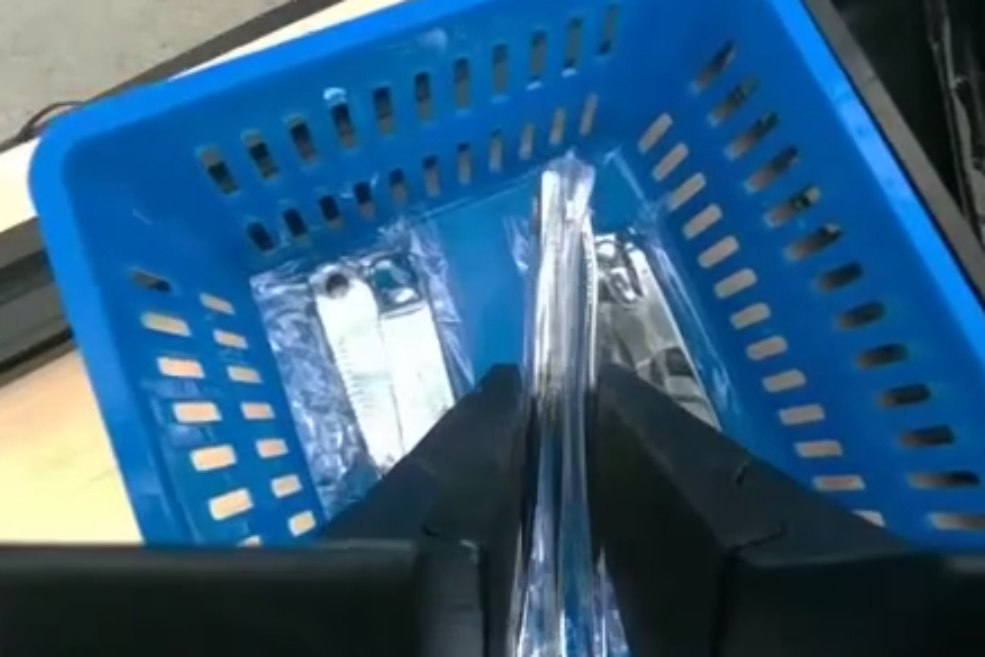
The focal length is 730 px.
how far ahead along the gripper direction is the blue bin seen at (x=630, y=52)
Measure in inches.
1.5 inches
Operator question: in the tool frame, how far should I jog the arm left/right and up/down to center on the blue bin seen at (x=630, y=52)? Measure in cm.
1.4 centimetres right, 4.7 centimetres up
